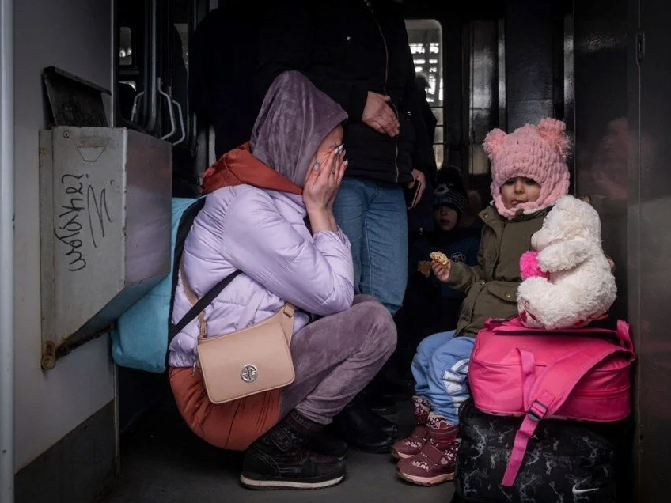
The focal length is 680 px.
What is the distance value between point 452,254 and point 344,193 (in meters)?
1.48

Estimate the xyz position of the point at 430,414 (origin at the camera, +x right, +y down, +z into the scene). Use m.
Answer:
(0.36, 0.61, 2.55)

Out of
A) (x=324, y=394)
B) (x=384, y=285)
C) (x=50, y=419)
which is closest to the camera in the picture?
(x=50, y=419)

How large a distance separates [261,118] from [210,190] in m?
0.32

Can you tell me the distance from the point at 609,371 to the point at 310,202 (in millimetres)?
1129

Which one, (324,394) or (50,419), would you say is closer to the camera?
(50,419)

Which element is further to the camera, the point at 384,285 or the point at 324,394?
the point at 384,285

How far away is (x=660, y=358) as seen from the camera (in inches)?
74.6

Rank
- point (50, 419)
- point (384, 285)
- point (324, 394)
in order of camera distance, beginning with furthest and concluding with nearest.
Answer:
point (384, 285)
point (324, 394)
point (50, 419)

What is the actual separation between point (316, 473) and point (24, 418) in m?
1.02

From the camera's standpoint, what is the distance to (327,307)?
92.6 inches

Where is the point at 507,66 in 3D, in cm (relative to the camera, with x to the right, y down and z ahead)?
(101, -109, 398)

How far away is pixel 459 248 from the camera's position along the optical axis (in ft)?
13.3

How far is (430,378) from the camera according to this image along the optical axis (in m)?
2.53

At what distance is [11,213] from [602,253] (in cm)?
157

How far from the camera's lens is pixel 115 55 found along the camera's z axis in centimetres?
245

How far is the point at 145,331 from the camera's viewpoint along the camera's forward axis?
2281mm

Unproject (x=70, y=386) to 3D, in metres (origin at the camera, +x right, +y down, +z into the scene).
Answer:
(-0.81, 0.41, 2.12)

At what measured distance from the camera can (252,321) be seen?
2311 mm

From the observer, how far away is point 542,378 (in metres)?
1.94

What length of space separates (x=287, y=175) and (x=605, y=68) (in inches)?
46.4

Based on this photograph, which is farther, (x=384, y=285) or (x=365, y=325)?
(x=384, y=285)

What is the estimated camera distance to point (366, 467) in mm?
2585
